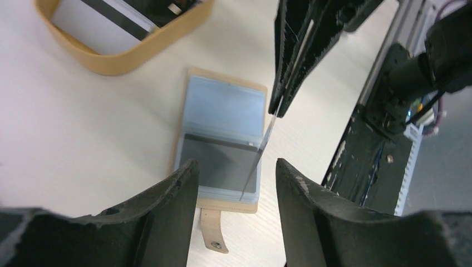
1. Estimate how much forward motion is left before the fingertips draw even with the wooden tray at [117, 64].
123 mm.
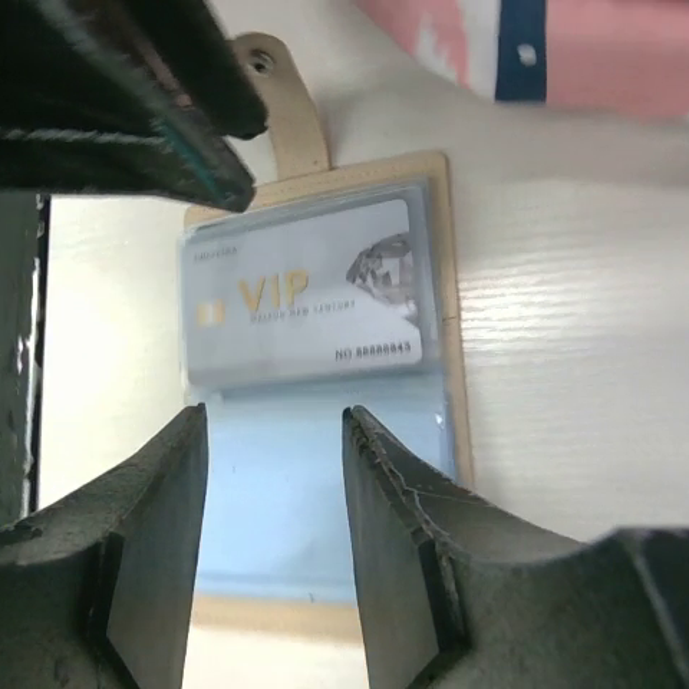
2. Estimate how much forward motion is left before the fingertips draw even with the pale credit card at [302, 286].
68 mm.
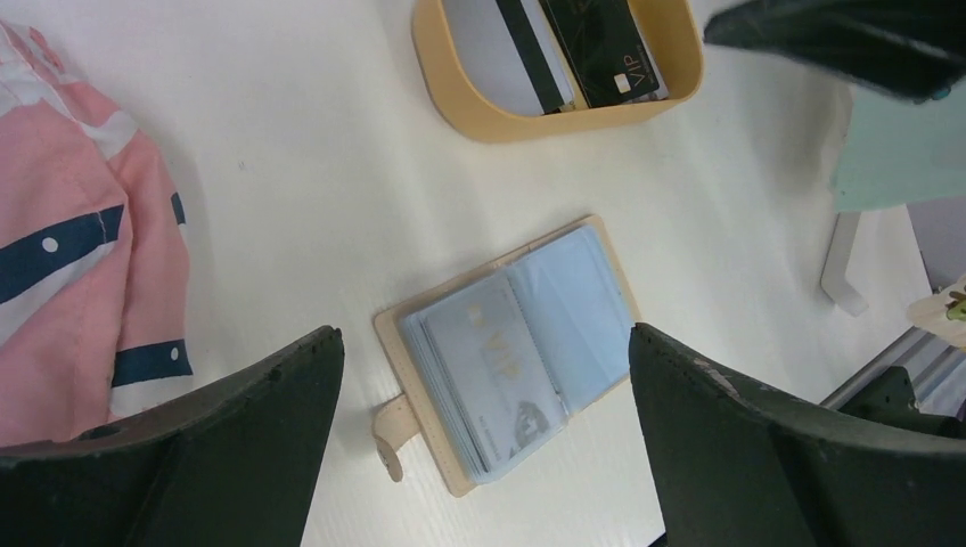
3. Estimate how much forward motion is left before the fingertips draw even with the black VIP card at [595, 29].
220 mm.
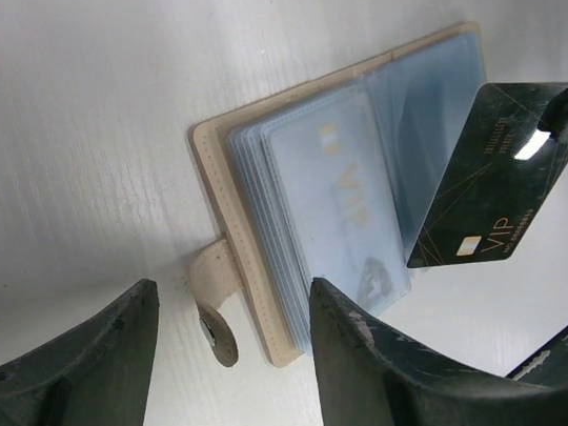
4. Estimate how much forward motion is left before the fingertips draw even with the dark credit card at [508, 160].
49 mm.
